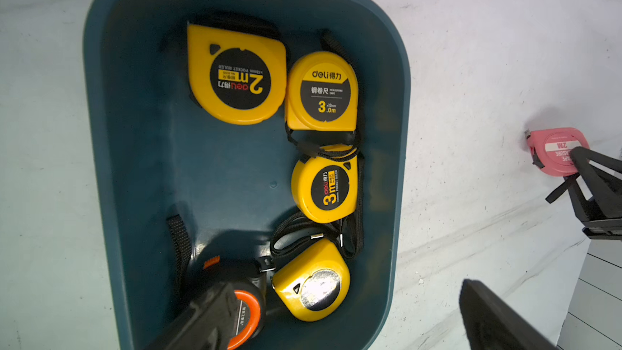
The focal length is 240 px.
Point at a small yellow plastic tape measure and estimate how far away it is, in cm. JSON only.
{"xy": [236, 63], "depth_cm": 15.0}
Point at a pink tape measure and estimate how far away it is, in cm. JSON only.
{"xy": [550, 143], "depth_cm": 28.8}
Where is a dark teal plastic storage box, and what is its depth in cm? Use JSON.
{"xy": [174, 160], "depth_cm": 16.7}
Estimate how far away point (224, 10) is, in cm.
14.9
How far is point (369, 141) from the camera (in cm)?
20.0
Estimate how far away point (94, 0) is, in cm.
9.4
